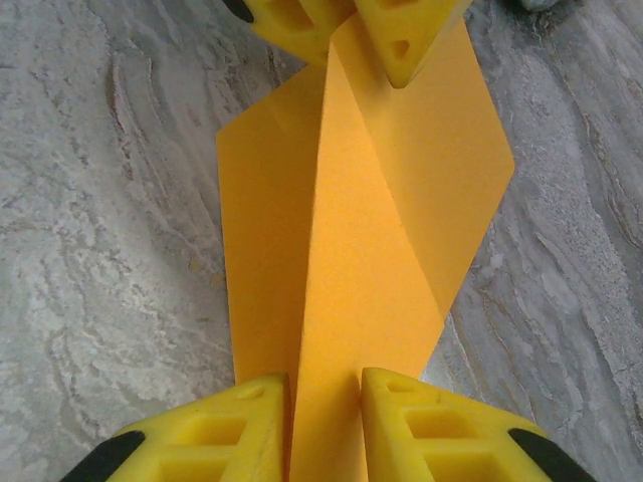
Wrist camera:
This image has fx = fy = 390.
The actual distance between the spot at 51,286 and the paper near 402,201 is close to 9.1cm.
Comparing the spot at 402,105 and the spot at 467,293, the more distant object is the spot at 467,293.
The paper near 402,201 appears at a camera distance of 10.9cm.
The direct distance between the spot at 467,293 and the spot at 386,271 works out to 6.0cm.
